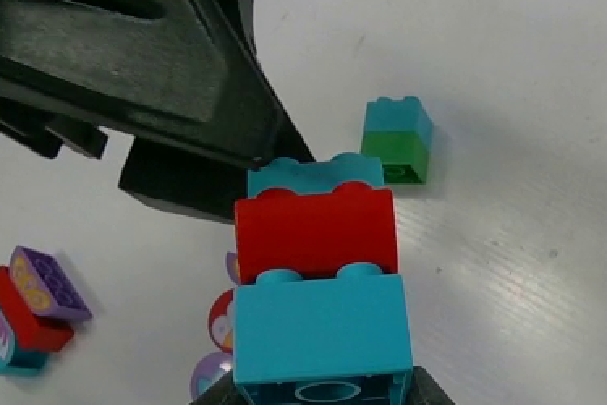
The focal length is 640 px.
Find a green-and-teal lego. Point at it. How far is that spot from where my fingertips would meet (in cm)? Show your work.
Where the fingertips would meet: pixel (331, 379), depth ≈ 14.9 cm
Green-and-teal lego: pixel (397, 138), depth ≈ 35.3 cm
Ahead = object depth − fingertip depth = 35.3 − 14.9 = 20.4 cm
Right of the fingertips ≈ 3.0 cm
Down from the fingertips ≈ -10.8 cm
Distance = √(ahead² + right² + down²) = √(20.4² + 3.0² + (-10.8)²) = 23.3 cm
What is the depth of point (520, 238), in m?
0.350
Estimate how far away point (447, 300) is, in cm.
35.9
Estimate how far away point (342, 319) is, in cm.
11.5
